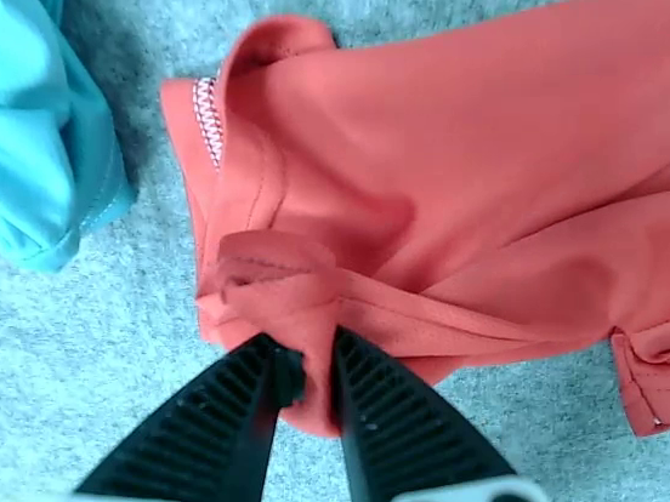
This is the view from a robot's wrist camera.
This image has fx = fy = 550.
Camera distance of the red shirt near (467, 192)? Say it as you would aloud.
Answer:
sixteen centimetres
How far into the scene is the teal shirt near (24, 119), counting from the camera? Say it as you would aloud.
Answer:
thirteen centimetres
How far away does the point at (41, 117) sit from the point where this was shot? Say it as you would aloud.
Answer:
thirteen centimetres
